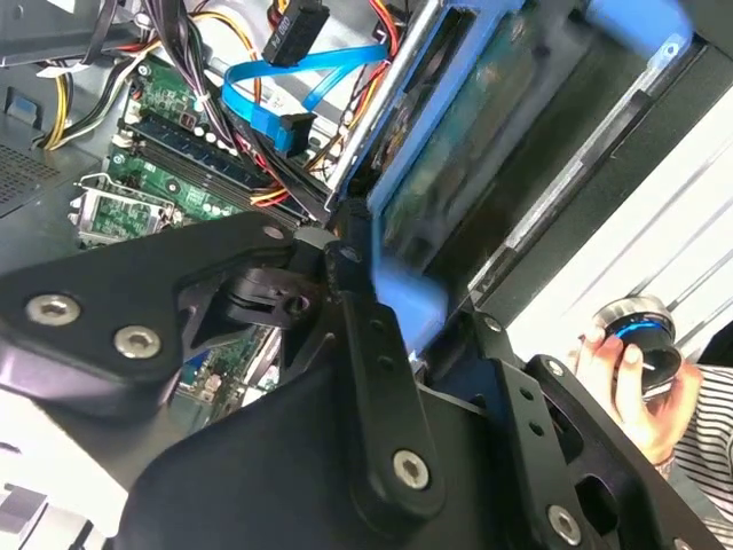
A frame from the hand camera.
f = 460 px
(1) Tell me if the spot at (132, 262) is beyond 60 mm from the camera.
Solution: Yes
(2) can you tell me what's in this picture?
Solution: a black robotic gripper reaches into an open computer case with a green circuit board and colourful cables, while a person's hand holds a round black device off to the right.
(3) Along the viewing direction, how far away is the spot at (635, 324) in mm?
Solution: 390 mm
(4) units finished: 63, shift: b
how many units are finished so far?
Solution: 63 units
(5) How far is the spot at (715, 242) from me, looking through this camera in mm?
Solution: 374 mm
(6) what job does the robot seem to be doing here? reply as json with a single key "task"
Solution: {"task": "handling a blue-framed part inside an open desktop computer"}
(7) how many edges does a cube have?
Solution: a cube has 12 edges.
